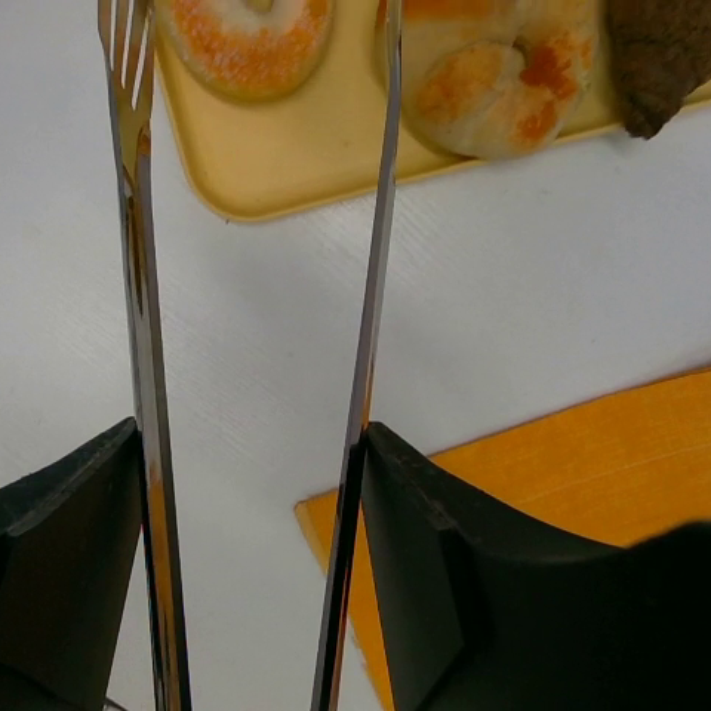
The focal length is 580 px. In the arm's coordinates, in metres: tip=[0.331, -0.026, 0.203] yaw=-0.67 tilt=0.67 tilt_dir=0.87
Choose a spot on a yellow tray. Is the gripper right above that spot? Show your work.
Yellow tray: at (261, 162)
Spot straight below the gripper: (259, 323)
Gap right in the picture ≈ 0.000 m
Gap up in the picture ≈ 0.088 m
Picture right, in the arm's axes = (cos(yaw), sin(yaw)) = (cos(-0.67), sin(-0.67)) = (0.784, -0.621)
Picture up, in the arm's axes = (-sin(yaw), cos(yaw)) = (0.621, 0.784)
Move = gap right × picture right + gap up × picture up = 0.000 × (0.784, -0.621) + 0.088 × (0.621, 0.784) = (0.055, 0.069) m
Goal = tip + move = (0.331, -0.026) + (0.055, 0.069) = (0.386, 0.043) m
Distance to move = √(0.055² + 0.069²) = 0.088 m
Lined up (within 0.02 m)? 0.088 ≥ 0.02, so no
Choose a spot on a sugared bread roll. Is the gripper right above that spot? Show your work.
Sugared bread roll: at (495, 70)
Spot straight below the gripper: (259, 323)
Gap right in the picture ≈ 0.105 m
Gap up in the picture ≈ 0.123 m
Picture right, in the arm's axes = (cos(yaw), sin(yaw)) = (cos(-0.67), sin(-0.67)) = (0.784, -0.621)
Picture up, in the arm's axes = (-sin(yaw), cos(yaw)) = (0.621, 0.784)
Move = gap right × picture right + gap up × picture up = 0.105 × (0.784, -0.621) + 0.123 × (0.621, 0.784) = (0.159, 0.031) m
Goal = tip + move = (0.331, -0.026) + (0.159, 0.031) = (0.490, 0.005) m
Distance to move = √(0.159² + 0.031²) = 0.162 m
Lined up (within 0.02 m)? 0.162 ≥ 0.02, so no
